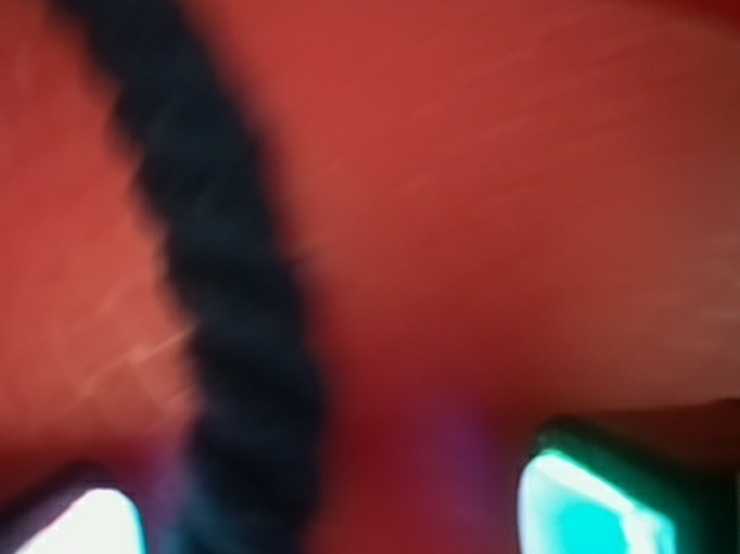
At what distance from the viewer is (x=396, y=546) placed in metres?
0.092

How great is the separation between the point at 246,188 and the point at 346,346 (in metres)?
0.036

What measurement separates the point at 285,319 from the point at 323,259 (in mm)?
13

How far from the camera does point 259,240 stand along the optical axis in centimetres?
9.9

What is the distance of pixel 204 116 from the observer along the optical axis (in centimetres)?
10.0

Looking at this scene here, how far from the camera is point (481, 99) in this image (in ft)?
0.345

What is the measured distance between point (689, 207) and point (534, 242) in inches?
1.38

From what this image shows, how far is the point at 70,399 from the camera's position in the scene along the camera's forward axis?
9.1 cm

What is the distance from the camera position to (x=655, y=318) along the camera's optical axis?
10.4 centimetres

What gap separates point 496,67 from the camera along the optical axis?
106 mm

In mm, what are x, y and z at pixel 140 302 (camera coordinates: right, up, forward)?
(-43, -5, 96)

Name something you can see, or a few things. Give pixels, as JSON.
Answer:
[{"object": "blue rope", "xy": [238, 381]}]

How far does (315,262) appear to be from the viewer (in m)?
0.099

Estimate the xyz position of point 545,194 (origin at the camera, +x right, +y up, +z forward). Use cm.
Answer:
(3.4, 1.6, 10.4)

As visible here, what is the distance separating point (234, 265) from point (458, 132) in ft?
0.165
